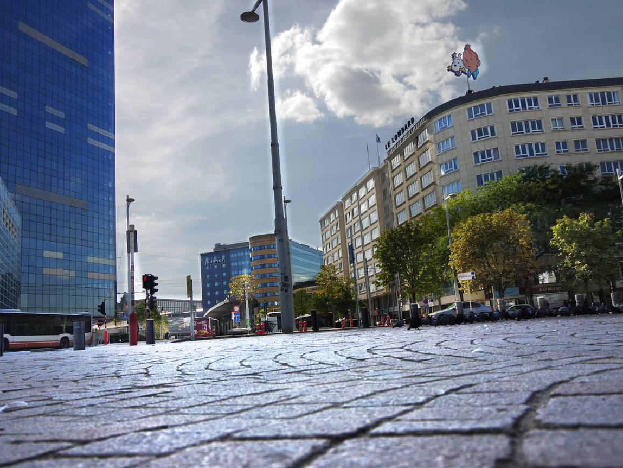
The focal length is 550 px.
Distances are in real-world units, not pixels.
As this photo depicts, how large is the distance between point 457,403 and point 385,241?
45018 mm

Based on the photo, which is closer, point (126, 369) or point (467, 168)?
point (126, 369)

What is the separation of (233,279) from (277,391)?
72869mm

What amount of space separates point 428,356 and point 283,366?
1598 millimetres

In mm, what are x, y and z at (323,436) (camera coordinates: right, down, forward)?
(52, 842, 2275)

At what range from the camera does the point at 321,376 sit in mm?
4776

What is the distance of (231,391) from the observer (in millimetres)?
4252

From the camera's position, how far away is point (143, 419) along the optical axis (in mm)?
3161

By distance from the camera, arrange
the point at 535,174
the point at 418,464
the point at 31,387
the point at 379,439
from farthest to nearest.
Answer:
the point at 535,174 > the point at 31,387 > the point at 379,439 > the point at 418,464

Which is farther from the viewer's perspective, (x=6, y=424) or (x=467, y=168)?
(x=467, y=168)

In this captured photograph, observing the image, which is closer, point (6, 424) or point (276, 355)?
point (6, 424)

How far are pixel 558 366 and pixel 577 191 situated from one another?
5122cm

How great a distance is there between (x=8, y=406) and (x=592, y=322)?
14019mm

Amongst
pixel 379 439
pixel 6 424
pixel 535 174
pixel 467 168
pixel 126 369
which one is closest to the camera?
pixel 379 439

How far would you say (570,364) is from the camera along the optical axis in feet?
14.2

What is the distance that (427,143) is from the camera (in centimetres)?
6718

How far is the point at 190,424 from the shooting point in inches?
114

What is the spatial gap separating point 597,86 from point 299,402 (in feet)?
229

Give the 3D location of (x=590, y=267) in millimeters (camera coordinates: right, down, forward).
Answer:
(20627, 2465, 40111)

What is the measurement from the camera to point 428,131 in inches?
2640

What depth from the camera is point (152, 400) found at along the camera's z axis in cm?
401

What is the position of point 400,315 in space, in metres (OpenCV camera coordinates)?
(6.66, 6.07, 40.85)

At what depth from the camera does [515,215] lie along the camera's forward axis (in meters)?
37.4
